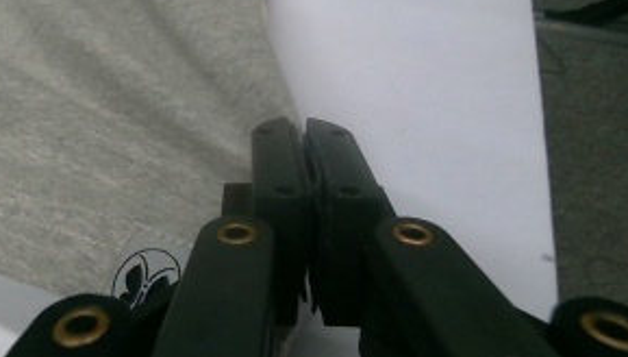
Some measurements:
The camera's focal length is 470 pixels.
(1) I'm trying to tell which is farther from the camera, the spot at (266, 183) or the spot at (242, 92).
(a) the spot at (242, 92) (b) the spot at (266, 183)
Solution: a
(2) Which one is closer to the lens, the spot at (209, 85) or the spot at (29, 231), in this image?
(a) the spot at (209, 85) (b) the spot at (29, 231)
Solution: b
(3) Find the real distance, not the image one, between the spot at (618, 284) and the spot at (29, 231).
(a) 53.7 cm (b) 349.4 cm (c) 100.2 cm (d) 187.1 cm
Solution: c
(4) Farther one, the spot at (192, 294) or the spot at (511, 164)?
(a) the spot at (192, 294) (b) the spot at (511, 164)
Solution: b
